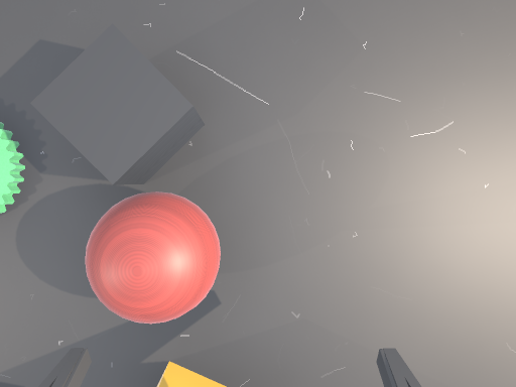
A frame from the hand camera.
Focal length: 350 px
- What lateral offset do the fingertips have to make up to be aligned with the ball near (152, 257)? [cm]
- About 3.0 cm left.
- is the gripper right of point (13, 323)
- yes
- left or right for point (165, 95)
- Confirmed: left.
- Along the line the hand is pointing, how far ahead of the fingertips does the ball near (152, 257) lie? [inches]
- 0.8 in or so.
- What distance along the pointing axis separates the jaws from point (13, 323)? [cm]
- 4.5 cm.
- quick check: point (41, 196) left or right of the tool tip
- Left, as far as I can tell.
